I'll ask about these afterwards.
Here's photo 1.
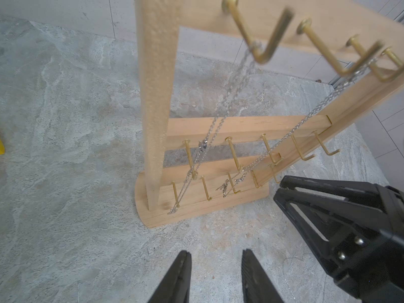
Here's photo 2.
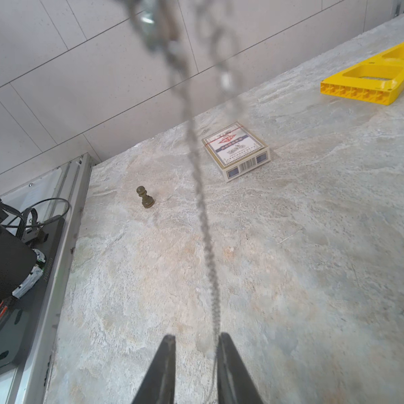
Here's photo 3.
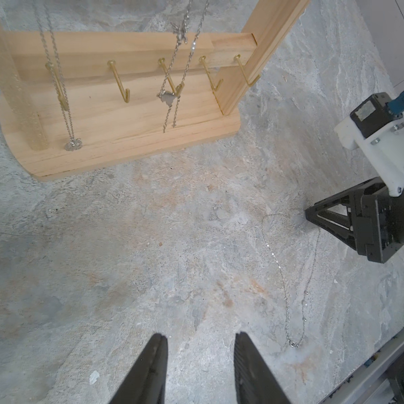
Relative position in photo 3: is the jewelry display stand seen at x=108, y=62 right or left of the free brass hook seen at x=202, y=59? left
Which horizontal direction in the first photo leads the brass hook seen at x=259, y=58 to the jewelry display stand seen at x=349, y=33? right
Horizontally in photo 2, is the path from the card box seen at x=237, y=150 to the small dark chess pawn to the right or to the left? left
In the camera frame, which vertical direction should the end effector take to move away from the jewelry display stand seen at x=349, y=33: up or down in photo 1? down
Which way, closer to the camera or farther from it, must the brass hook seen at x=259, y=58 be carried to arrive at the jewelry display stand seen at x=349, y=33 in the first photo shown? farther
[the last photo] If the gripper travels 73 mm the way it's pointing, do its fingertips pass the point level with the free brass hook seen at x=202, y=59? no
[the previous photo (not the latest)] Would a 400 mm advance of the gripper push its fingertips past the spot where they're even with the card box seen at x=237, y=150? yes
